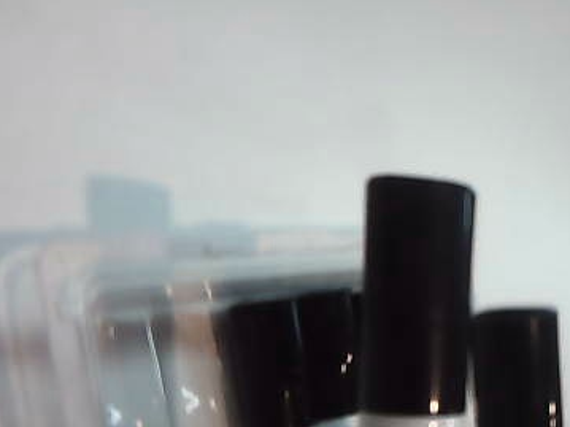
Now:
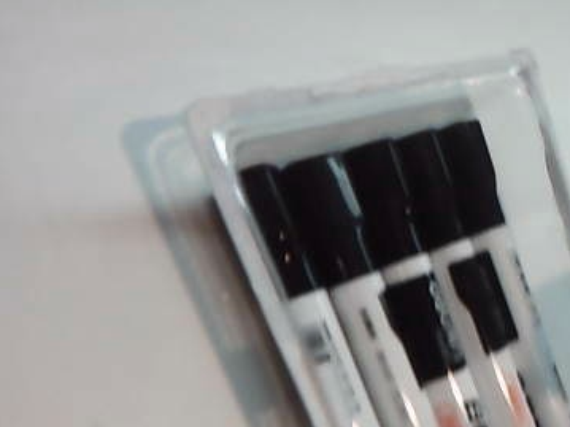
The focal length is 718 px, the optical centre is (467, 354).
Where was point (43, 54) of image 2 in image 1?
out of view
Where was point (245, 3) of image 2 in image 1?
[162, 123]
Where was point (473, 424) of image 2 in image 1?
out of view
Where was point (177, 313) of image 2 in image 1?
out of view
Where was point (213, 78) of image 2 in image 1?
[102, 197]
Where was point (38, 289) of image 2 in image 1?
out of view
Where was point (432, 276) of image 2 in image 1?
out of view
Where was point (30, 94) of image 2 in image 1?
out of view
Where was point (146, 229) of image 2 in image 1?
out of view
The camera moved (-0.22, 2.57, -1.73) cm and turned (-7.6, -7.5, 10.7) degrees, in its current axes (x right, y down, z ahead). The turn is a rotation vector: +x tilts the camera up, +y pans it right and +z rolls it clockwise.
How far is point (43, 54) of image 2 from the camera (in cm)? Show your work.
In image 1: out of view, so can't triangulate
Depth: about 15.1 cm
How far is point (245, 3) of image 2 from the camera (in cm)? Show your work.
In image 1: (162, 123)
Lens distortion: small
Without the rotation = (162, 123) rotated by (7.6, 7.5, -10.7) degrees = (211, 81)
Shift in y = 81 - 3 = 78 px
Pixels from centre = 81 - 354 = -273 px
Depth = (focal length * move down - pixels from centre * move ahead) / shift = (718 * 2.57 - (-273) * (-1.73)) / 78 = (1845.26 - 472.29) / 78 = 1372.97 / 78 = 17.6 cm
